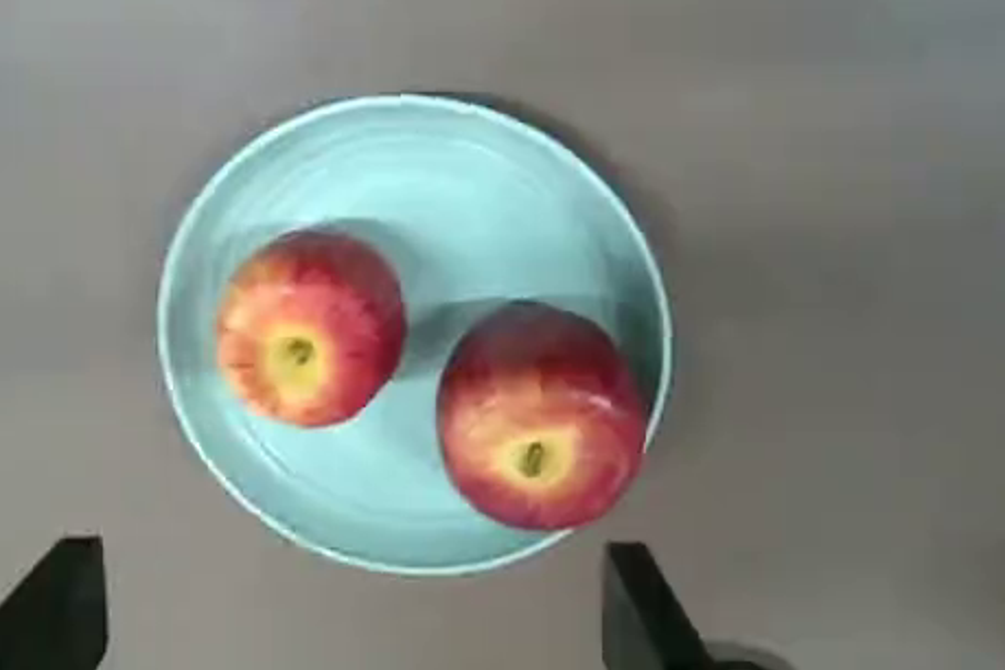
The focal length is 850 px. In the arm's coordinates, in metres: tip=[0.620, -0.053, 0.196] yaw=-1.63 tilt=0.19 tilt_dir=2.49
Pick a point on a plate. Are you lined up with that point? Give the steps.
Plate: pixel (412, 513)
Going straight down, the gripper lands at: (441, 273)
Error right in the picture ~ -0.013 m
Error up in the picture ~ -0.106 m
Picture right, in the arm's axes = (cos(yaw), sin(yaw)) = (cos(-1.63), sin(-1.63)) = (-0.059, -0.998)
Picture up, in the arm's axes = (-sin(yaw), cos(yaw)) = (0.998, -0.059)
Move = error right * picture right + error up * picture up = -0.013 * (-0.059, -0.998) + (-0.106) * (0.998, -0.059) = (-0.105, 0.019) m
Target = tip + move = (0.620, -0.053) + (-0.105, 0.019) = (0.515, -0.034) m
Length of the move = sqrt((-0.105)**2 + 0.019**2) = 0.107 m
Lined up (within 0.02 m)? 0.107 >= 0.02, so no
